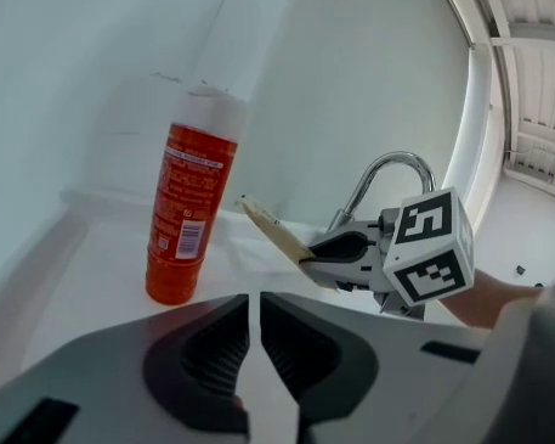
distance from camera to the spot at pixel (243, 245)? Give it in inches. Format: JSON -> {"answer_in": 13.0}
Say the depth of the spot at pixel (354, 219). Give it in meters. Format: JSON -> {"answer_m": 0.390}
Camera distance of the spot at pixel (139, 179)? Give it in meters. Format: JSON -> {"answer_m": 0.237}
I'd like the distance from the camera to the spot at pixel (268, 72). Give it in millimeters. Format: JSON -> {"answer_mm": 362}
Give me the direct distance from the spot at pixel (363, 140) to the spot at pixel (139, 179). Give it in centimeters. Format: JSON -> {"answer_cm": 67.5}
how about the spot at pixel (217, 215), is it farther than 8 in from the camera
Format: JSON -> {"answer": true}
